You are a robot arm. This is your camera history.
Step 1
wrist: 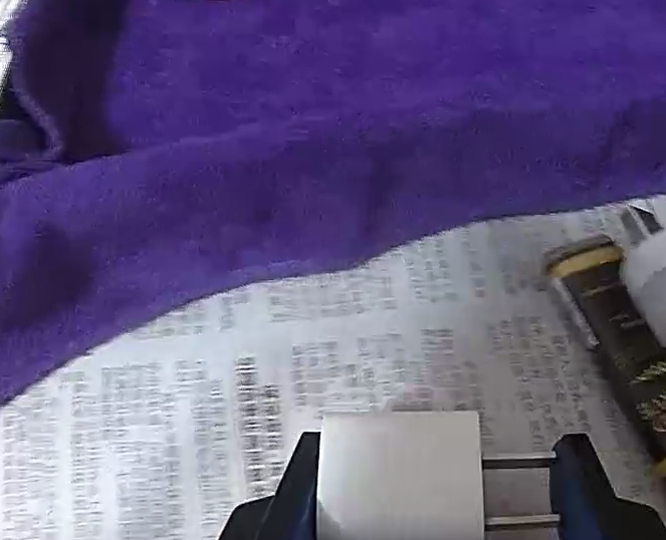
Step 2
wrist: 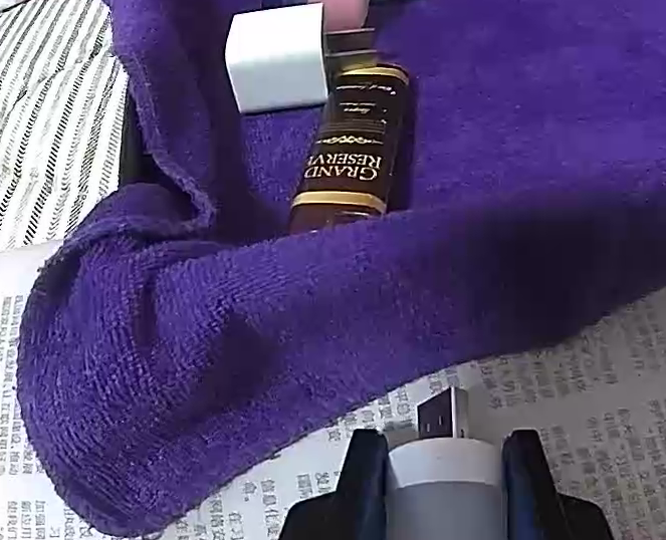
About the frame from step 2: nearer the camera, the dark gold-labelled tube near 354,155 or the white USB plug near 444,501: The white USB plug.
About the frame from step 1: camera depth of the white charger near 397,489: 9.5 cm.
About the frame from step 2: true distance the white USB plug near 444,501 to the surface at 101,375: 6.6 cm.
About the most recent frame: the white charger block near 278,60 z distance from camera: 17.0 cm.
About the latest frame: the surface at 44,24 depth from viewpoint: 26.5 cm.
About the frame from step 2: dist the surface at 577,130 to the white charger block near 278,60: 9.0 cm.
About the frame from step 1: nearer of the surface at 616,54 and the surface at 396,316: The surface at 396,316.
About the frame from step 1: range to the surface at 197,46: 20.8 cm.
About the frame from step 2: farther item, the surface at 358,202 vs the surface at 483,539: The surface at 358,202.
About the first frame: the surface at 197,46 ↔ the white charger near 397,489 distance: 17.3 cm.
